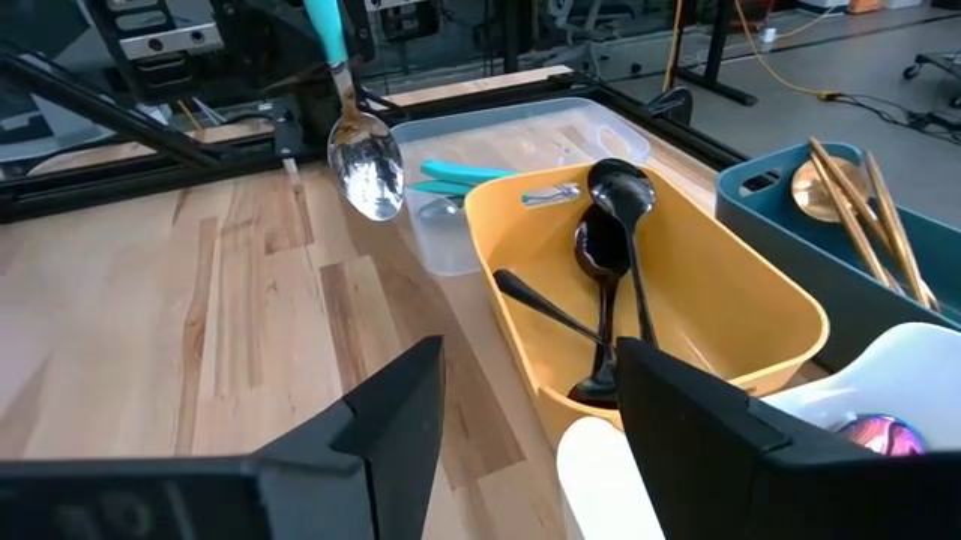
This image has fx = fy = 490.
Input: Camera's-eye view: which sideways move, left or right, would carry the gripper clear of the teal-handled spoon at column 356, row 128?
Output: right
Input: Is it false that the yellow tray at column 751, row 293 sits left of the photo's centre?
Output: yes
